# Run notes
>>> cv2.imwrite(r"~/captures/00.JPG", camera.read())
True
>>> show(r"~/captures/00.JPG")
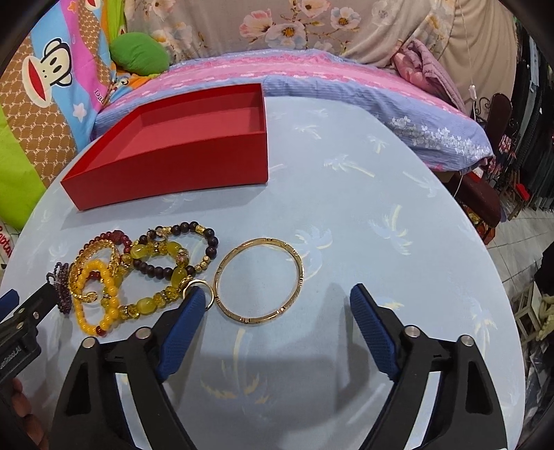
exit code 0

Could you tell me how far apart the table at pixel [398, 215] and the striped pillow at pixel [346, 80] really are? roughly 48.0 cm
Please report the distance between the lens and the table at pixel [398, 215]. Maybe 16.9 cm.
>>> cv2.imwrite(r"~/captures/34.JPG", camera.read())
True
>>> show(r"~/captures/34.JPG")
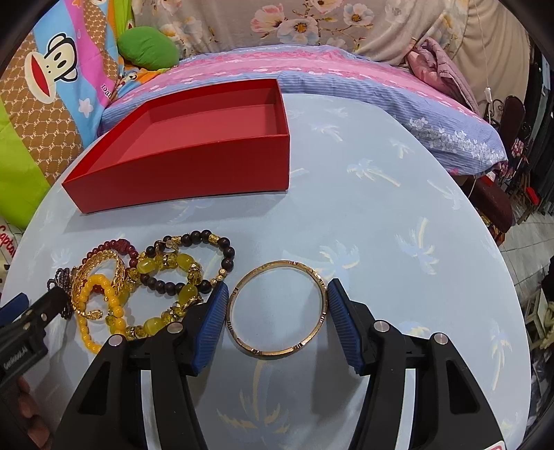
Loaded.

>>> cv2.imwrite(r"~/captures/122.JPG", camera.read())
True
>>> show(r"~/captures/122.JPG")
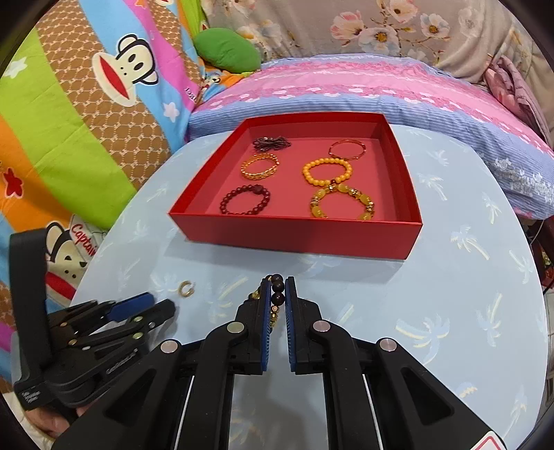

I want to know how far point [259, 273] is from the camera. It's about 20.1 cm away.
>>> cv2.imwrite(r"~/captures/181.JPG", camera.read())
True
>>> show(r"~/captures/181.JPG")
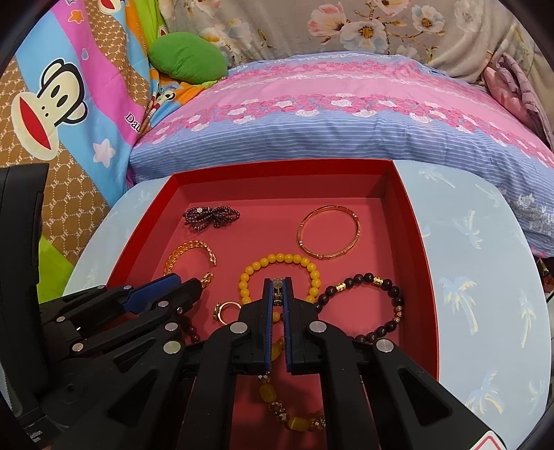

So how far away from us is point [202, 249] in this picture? 20.9 cm or so.
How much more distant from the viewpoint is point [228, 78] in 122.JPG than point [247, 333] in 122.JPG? Just about 60.3 cm.
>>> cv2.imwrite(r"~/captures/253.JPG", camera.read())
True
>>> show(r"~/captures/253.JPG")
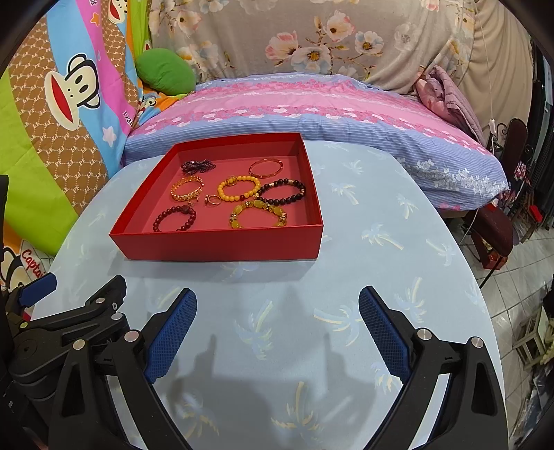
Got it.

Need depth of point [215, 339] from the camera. Approximately 17.2 cm.
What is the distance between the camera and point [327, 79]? Approximately 86.9 cm.
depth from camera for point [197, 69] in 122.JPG I'd say 55.0 cm.
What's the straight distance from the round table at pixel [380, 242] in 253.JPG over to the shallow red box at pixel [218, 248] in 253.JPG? ~18.6 cm
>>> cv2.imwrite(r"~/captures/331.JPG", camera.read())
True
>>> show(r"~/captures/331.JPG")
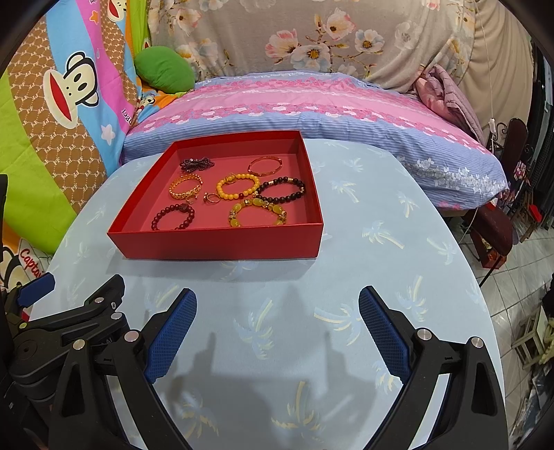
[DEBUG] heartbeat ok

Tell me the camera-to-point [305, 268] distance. Roughly 21.7 cm.
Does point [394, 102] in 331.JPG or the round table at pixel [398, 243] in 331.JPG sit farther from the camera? Point [394, 102] in 331.JPG is deeper.
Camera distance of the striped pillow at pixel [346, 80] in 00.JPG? Close to 44.2 cm.
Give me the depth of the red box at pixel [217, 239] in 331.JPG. Close to 19.8 cm.
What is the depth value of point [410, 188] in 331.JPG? Maybe 31.0 cm.
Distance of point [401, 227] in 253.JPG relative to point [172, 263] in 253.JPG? The distance is about 29.3 cm.
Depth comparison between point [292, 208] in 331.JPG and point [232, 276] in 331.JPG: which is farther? Looks like point [292, 208] in 331.JPG.
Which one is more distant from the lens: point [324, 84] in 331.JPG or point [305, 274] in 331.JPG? That's point [324, 84] in 331.JPG.
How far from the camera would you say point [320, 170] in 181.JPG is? That's 19.5 cm.
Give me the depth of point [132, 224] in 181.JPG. About 27.0 cm from the camera.
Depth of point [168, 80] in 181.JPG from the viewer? Roughly 57.5 cm.
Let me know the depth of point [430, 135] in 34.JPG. Somewhere near 38.9 cm.
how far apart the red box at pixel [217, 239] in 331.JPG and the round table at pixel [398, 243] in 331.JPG That's roughly 20.6 cm.
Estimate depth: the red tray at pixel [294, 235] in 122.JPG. Depth: 18.2 cm.
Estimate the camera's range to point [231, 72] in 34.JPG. Its depth is about 42.5 cm.
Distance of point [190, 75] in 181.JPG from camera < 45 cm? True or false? False.
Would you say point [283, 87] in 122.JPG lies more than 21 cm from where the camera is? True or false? True.
